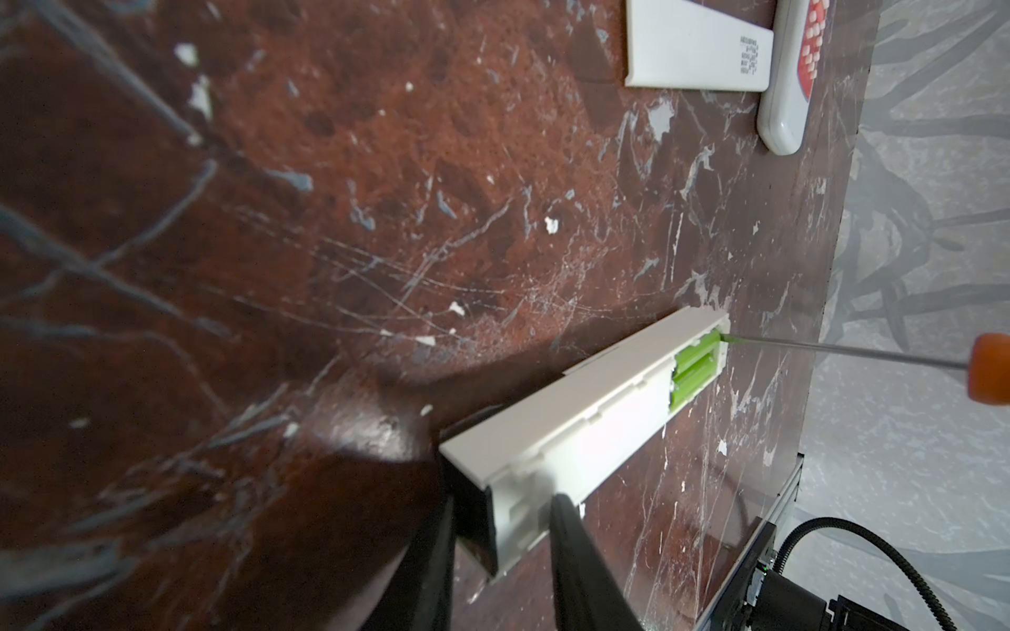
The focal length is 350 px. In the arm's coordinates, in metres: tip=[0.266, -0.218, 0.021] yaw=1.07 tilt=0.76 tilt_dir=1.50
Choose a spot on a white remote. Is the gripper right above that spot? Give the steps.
White remote: at (794, 20)
Going straight down, the gripper lands at: (500, 519)
Offset right in the image ≈ 0.223 m
Offset up in the image ≈ 0.188 m
Image right, in the arm's axes = (cos(yaw), sin(yaw)) = (cos(1.07), sin(1.07)) = (0.480, 0.877)
Image up, in the arm's axes = (-sin(yaw), cos(yaw)) = (-0.877, 0.480)
Move = offset right × image right + offset up × image up = 0.223 × (0.480, 0.877) + 0.188 × (-0.877, 0.480) = (-0.058, 0.286) m
Target = tip + move = (0.266, -0.218) + (-0.058, 0.286) = (0.208, 0.068) m
Distance to move = √((-0.058)² + 0.286²) = 0.292 m
Lined up (within 0.02 m)? 0.292 ≥ 0.02, so no
